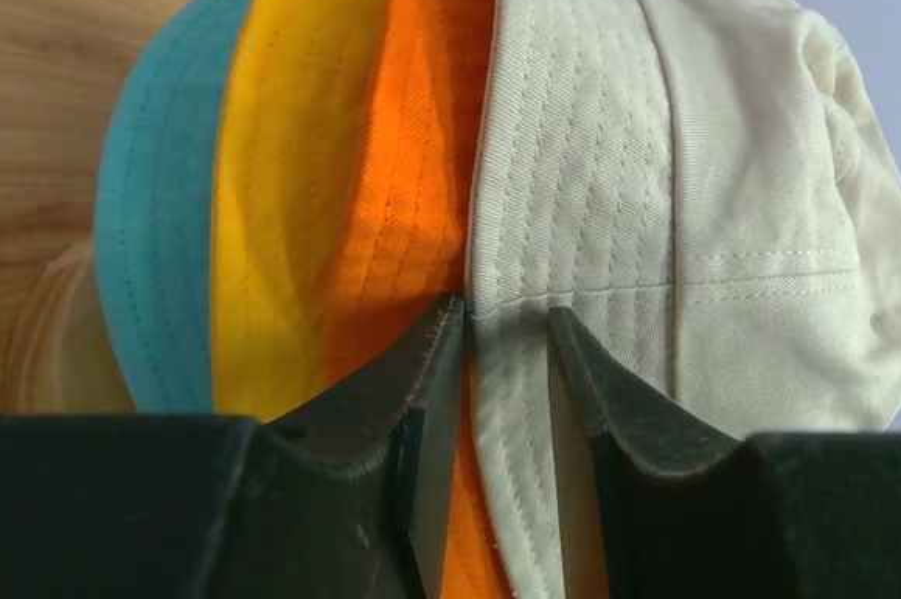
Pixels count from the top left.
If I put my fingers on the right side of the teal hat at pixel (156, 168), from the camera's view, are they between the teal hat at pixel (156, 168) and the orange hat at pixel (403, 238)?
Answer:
Yes
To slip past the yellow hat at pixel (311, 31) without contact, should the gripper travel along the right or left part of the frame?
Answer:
Right
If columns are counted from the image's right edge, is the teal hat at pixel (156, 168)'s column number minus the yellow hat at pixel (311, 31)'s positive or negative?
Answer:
Positive
